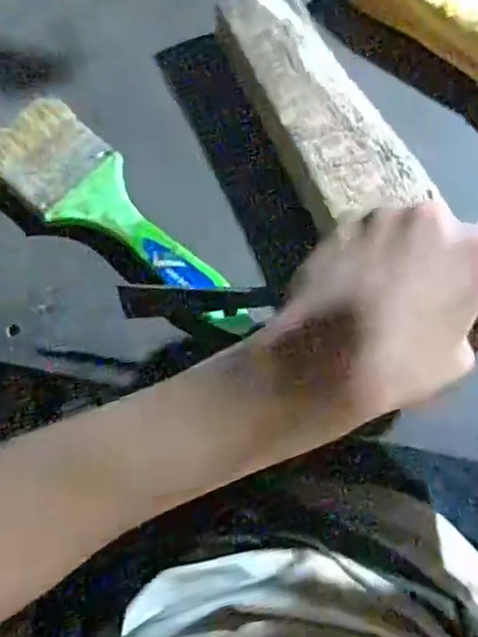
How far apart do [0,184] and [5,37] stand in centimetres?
12.5

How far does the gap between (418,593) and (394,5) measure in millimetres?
384

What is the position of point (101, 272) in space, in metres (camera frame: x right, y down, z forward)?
(-0.082, -0.028, 0.389)

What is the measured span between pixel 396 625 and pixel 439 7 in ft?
1.242

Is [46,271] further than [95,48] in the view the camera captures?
No

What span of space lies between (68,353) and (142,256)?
0.227 feet

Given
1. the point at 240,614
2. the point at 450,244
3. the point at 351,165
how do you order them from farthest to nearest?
the point at 240,614, the point at 351,165, the point at 450,244

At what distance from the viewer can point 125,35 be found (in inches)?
17.49

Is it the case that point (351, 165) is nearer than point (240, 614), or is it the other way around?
point (351, 165)

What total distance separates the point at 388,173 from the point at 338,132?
0.125ft

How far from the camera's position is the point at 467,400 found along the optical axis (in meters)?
0.376

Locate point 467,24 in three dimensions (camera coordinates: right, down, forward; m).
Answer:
(0.148, -0.191, 0.400)

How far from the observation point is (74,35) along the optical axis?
1.449 ft

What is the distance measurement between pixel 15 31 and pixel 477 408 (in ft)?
1.274

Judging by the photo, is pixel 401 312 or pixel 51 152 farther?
pixel 51 152

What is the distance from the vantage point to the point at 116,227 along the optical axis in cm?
38.1

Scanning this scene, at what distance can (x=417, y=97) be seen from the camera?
43.2cm

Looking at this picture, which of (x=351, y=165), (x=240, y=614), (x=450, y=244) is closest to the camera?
(x=450, y=244)

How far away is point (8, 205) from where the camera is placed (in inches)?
15.25

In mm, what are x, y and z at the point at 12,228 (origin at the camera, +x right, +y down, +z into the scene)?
(-138, -55, 393)

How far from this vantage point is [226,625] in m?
0.402

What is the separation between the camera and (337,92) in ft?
1.254

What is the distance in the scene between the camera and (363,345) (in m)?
0.284
